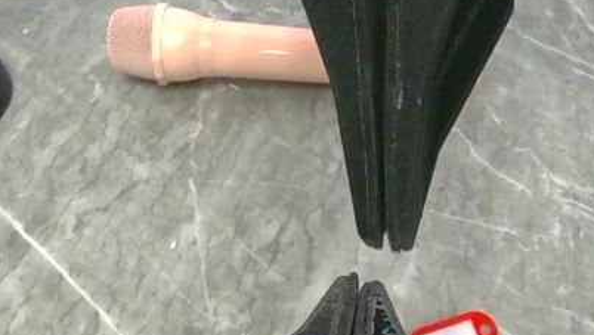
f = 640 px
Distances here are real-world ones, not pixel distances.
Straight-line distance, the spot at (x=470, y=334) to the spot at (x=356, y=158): 18.3 cm.
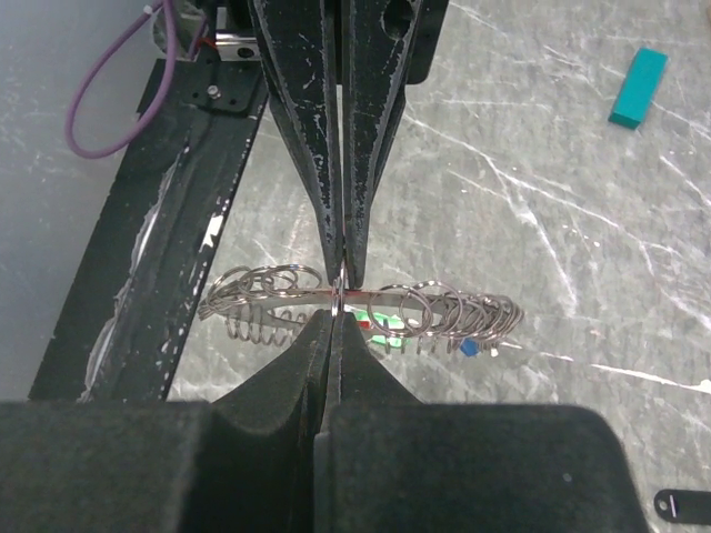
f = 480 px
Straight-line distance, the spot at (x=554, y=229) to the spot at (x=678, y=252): 10.0 cm.
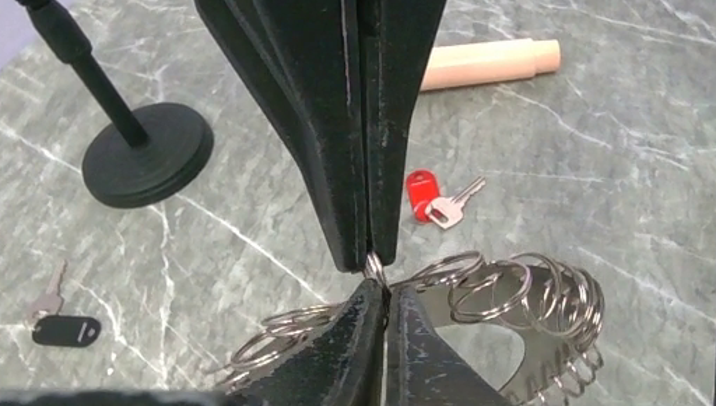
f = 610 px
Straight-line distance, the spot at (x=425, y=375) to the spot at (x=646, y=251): 33.4 cm.
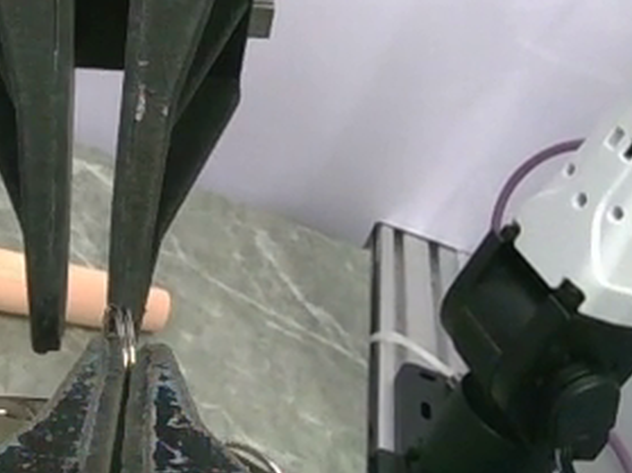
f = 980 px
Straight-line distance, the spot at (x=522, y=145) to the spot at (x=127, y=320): 63.3 cm.
